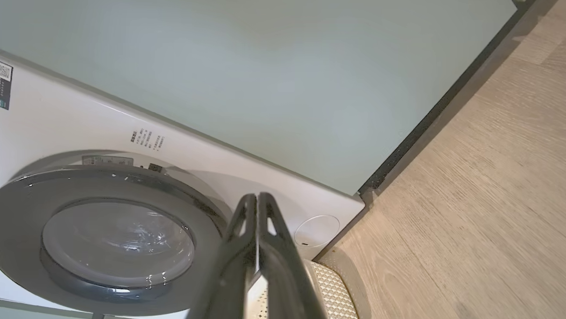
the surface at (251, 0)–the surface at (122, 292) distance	66.1 centimetres
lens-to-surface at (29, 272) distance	47.0 centimetres
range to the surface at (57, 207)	39.9 centimetres
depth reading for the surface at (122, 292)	57.2 centimetres
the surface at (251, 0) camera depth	33.1 centimetres
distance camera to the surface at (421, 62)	43.8 centimetres
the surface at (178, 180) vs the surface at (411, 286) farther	The surface at (411, 286)
